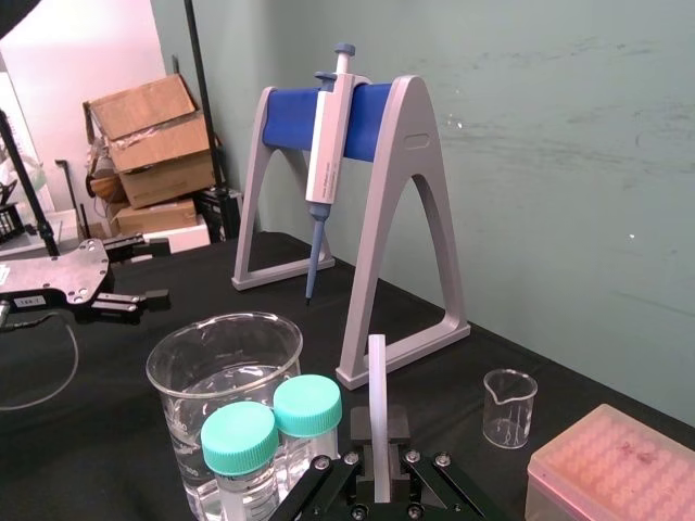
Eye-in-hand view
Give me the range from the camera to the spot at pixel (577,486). 23.8 cm.
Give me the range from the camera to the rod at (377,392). 16.3 cm.
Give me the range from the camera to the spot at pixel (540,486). 25.6 cm.
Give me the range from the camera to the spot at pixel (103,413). 39.5 cm.
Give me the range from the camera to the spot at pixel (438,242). 43.6 cm.
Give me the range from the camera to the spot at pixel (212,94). 186.7 cm.
